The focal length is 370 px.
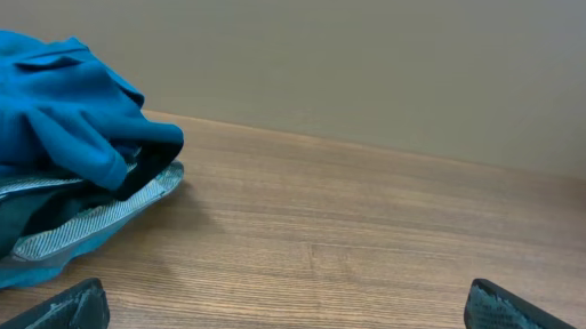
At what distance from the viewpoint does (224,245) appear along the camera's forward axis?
35.9 cm

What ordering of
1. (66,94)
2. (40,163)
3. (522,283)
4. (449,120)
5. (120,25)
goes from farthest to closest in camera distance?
(449,120), (120,25), (522,283), (66,94), (40,163)

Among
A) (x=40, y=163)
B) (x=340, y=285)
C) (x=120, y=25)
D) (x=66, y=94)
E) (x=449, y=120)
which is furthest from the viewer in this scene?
(x=449, y=120)

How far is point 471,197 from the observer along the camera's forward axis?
56.1 centimetres

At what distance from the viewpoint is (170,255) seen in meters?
0.33

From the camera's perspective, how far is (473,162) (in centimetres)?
68.4

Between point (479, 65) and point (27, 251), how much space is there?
63.2 cm

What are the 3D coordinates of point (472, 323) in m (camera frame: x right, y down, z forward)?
(0.045, 0.040, 0.093)

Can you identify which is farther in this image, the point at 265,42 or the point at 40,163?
the point at 265,42

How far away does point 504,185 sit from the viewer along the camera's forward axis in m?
0.63

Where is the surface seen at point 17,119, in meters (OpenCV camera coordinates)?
(-0.175, -0.029, 0.232)

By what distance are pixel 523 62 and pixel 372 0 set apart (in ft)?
0.90

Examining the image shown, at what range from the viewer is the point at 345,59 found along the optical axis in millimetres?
579

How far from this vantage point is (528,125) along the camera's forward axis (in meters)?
0.66

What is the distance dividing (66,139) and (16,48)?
17.9 cm

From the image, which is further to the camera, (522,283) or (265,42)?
(265,42)

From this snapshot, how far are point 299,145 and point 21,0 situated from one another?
1.452 feet

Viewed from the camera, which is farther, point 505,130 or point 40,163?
point 505,130

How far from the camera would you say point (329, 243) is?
0.40 metres

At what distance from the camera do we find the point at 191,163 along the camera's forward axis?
0.48 metres

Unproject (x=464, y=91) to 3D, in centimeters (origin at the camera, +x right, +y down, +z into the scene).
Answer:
(28.5, -12.1, 61.9)

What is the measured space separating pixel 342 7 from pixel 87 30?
371 mm

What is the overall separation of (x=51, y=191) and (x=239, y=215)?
0.19m
